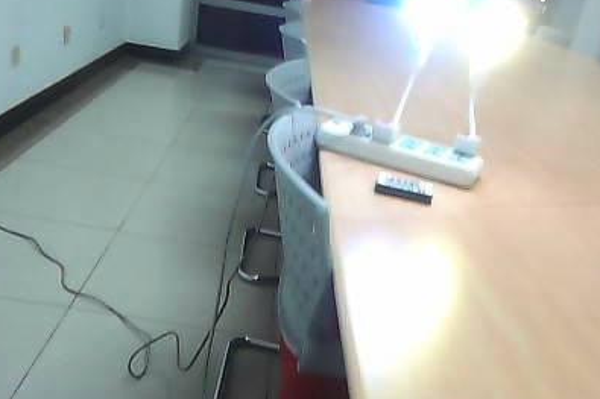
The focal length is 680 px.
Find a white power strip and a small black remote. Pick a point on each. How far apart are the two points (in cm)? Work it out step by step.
White power strip: pixel (424, 158), depth ≈ 108.3 cm
Small black remote: pixel (397, 185), depth ≈ 99.5 cm
Offset across the image ≈ 8.1 cm
Depth offset = 108.3 - 99.5 = 8.8 cm
Distance = √(offset across the image² + depth offset²) = √(8.1² + 8.8²) = 12.0 cm
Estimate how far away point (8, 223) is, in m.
2.464
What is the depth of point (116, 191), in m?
2.859
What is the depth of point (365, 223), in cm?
87.2
